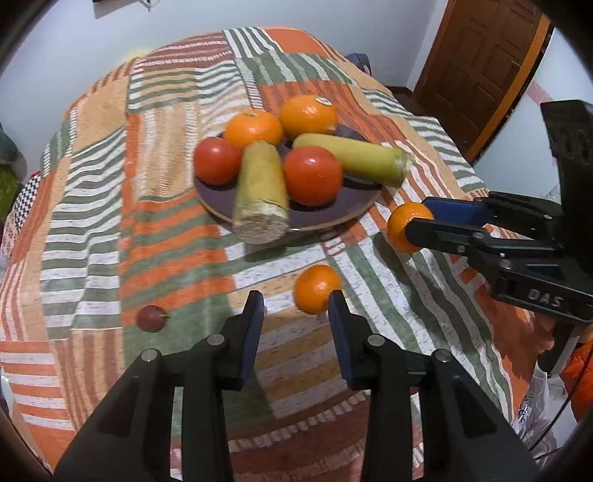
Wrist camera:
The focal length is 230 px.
Depth to the small dark red fruit near (150, 318), please.
13.7 cm
Say how much deeper the striped patchwork cloth near (156, 193) sits than the point at (473, 356).
6.3 cm
What's the spatial distance between the striped patchwork cloth near (156, 193) and the dark plate near (345, 208)?
18.3 cm
What distance is the point at (335, 98) from the camera at?
32.1 cm
I want to know how far the point at (423, 349) is from the camera.
14.2 cm
